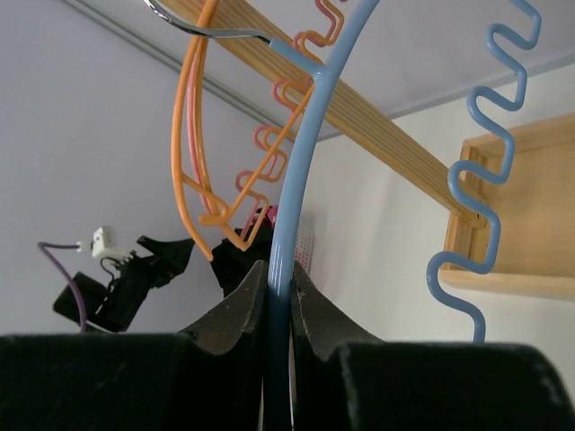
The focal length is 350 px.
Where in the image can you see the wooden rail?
(382, 135)

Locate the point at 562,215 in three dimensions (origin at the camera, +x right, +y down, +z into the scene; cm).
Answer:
(36.2, -0.5, 45.7)

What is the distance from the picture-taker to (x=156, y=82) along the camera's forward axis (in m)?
0.900

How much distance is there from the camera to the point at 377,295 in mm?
657

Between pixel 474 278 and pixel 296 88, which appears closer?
pixel 296 88

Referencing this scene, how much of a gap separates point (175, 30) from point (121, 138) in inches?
11.21

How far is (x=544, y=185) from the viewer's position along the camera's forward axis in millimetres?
489

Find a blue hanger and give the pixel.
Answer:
[301, 135]

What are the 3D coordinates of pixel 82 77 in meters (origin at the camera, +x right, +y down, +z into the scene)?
(-0.475, -0.326, 0.806)

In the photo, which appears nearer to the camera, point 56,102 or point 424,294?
point 424,294

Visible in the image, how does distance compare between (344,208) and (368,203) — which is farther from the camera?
(344,208)

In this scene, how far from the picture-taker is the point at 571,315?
16.25 inches

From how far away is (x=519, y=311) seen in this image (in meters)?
0.458

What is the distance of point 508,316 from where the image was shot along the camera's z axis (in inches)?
18.38

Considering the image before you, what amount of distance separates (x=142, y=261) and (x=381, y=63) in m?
0.601

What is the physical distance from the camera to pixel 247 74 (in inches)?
35.16

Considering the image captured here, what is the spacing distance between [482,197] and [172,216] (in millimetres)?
717

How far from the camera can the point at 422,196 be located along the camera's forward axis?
0.663 metres

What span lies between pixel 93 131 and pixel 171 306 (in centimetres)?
47.2
